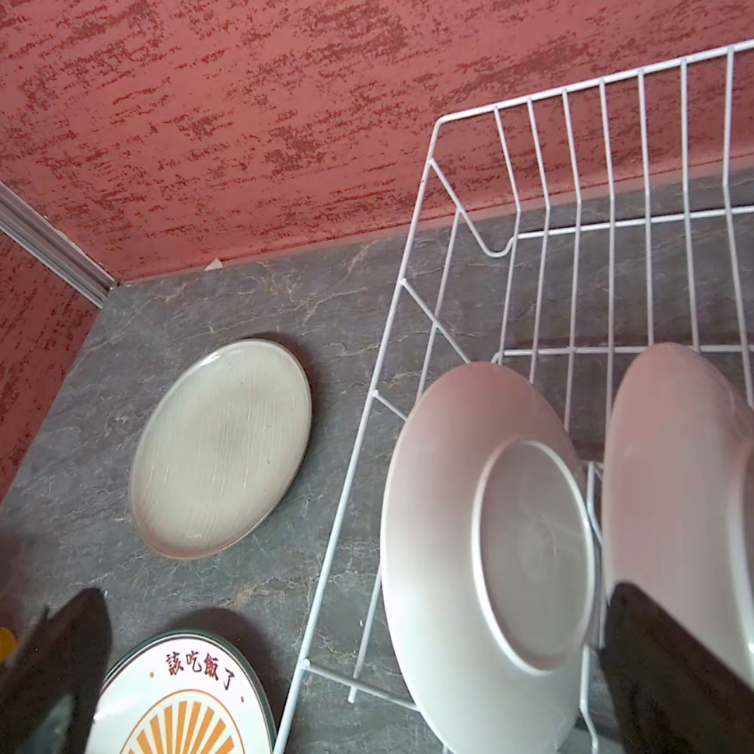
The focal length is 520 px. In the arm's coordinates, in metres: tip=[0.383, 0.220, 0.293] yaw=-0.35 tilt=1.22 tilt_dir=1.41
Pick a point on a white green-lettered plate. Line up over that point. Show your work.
White green-lettered plate: pixel (183, 720)
Going straight down, the gripper lands at: (588, 746)
Error right in the image ≈ -0.274 m
Error up in the image ≈ 0.020 m
Image right, in the arm's axes = (cos(yaw), sin(yaw)) = (cos(-0.35), sin(-0.35)) = (0.939, -0.343)
Image up, in the arm's axes = (-sin(yaw), cos(yaw)) = (0.343, 0.939)
Move = error right × image right + error up × image up = -0.274 × (0.939, -0.343) + 0.020 × (0.343, 0.939) = (-0.250, 0.113) m
New position = tip + move = (0.383, 0.220) + (-0.250, 0.113) = (0.133, 0.333) m
Length of the move = √((-0.250)² + 0.113²) = 0.274 m
Already lined up (within 0.02 m)? 0.274 ≥ 0.02, so no
